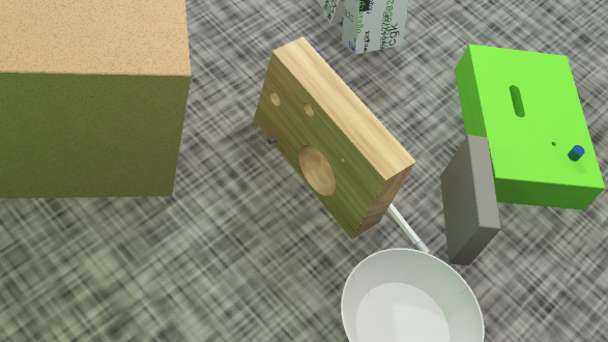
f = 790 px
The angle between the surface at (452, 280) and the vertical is 29 degrees.
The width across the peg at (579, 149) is 11mm.
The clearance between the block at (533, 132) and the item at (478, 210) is 16mm.
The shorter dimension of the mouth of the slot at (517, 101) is 11mm.
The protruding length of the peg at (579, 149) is 11mm.
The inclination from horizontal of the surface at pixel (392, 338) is 0 degrees.
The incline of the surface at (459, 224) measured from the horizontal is 90 degrees.
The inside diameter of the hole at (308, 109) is 12mm.
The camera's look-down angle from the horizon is 56 degrees.
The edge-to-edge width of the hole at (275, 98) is 14mm.
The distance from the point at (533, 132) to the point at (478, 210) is 139mm.
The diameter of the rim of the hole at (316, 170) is 48mm.
